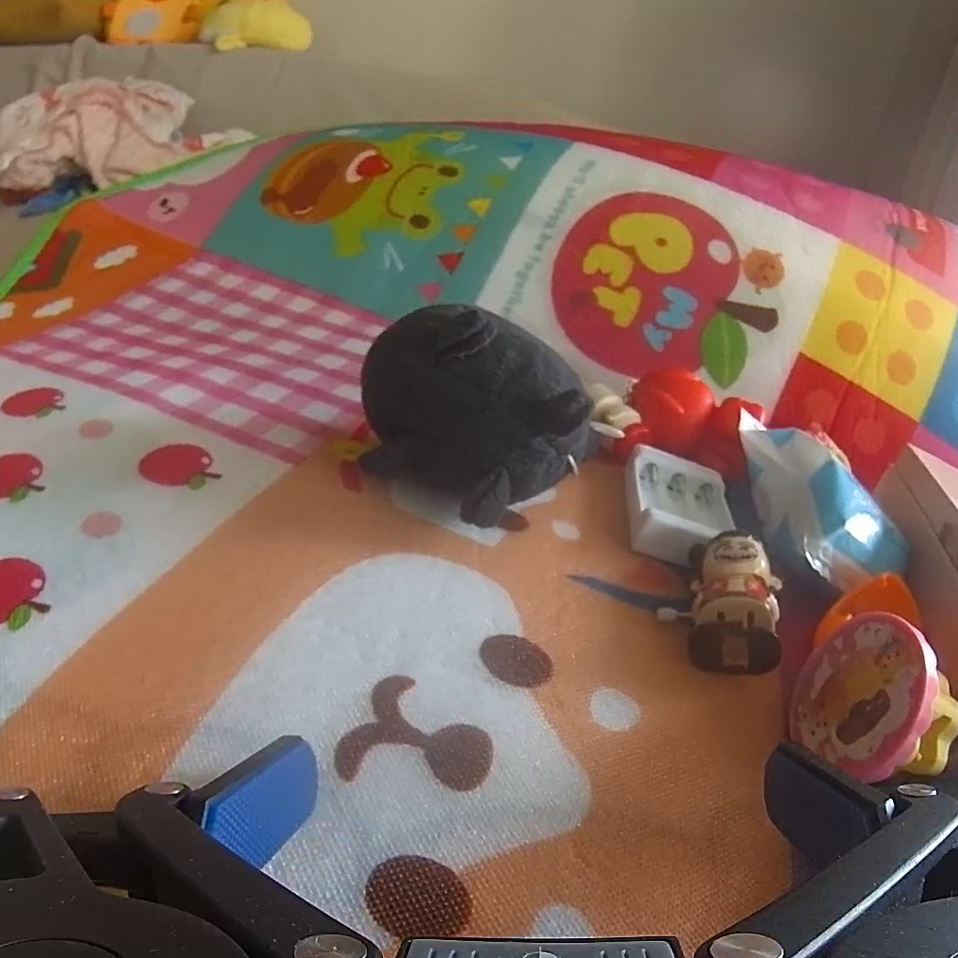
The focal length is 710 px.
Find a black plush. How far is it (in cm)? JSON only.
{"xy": [472, 416], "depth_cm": 23.8}
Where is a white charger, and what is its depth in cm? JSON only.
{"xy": [670, 509], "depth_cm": 30.3}
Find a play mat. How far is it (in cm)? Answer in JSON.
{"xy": [61, 538], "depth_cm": 18.2}
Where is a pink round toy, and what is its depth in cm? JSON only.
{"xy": [865, 700], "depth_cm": 19.6}
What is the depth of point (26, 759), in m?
0.12
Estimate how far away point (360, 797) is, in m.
0.15
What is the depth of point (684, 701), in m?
0.22
